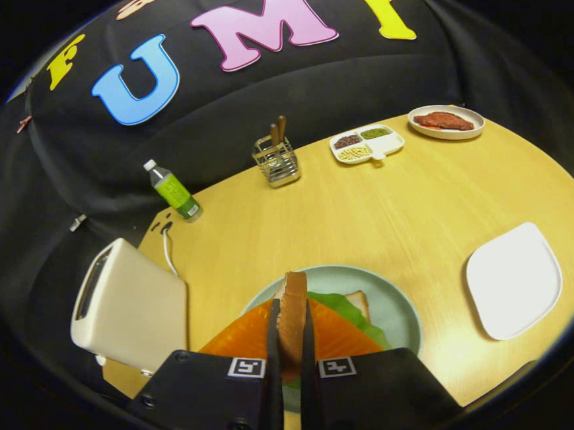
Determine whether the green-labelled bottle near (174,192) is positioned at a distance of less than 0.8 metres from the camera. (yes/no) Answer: yes
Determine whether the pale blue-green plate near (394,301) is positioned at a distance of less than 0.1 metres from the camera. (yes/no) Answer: no
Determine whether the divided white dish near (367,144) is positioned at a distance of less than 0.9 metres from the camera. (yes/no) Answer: yes
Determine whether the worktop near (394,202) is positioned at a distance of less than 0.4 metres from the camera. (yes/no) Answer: yes
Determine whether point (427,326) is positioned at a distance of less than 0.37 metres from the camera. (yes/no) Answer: yes
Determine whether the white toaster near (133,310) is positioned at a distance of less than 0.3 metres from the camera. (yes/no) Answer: yes
